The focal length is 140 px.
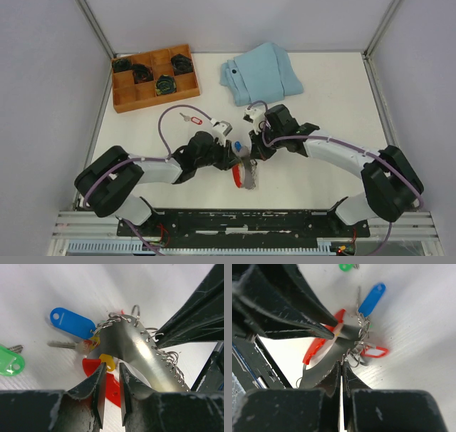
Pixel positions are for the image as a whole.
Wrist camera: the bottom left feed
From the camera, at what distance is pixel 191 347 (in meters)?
0.267

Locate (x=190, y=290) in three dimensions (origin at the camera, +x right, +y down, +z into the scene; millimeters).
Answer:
(158, -119, 280)

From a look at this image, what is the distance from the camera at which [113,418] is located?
0.176 m

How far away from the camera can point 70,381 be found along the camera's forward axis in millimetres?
154

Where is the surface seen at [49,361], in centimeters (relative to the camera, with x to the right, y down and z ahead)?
(-6.9, 1.4, 14.5)

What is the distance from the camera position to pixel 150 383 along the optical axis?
0.139 meters

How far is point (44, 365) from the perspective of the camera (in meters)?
0.143

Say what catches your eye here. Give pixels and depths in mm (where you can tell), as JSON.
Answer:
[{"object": "blue-tagged key", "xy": [71, 327], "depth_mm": 153}, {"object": "keyring", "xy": [137, 316]}, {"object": "green-tagged key", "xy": [10, 364], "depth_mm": 125}]

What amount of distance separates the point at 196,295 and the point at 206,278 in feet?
0.035

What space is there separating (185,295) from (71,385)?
0.265 metres

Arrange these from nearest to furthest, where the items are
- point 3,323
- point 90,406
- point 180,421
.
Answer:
1. point 180,421
2. point 90,406
3. point 3,323

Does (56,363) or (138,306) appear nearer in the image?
(56,363)

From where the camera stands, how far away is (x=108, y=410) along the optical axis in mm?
174

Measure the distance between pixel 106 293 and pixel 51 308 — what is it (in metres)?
0.075

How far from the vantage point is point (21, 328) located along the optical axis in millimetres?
135

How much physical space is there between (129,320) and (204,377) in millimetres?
243

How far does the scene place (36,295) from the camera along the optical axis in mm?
144

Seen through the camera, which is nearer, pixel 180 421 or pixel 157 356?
pixel 180 421
